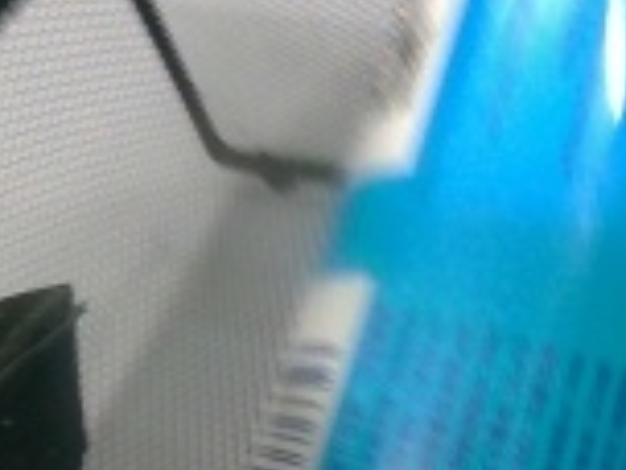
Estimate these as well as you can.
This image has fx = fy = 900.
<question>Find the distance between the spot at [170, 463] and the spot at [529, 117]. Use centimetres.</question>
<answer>15.4 cm</answer>
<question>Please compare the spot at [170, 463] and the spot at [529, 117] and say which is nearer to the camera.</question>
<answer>The spot at [529, 117]</answer>
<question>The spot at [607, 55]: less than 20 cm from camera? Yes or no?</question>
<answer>Yes</answer>
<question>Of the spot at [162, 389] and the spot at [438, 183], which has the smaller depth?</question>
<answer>The spot at [438, 183]</answer>
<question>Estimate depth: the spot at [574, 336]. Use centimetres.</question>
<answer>10.6 cm</answer>
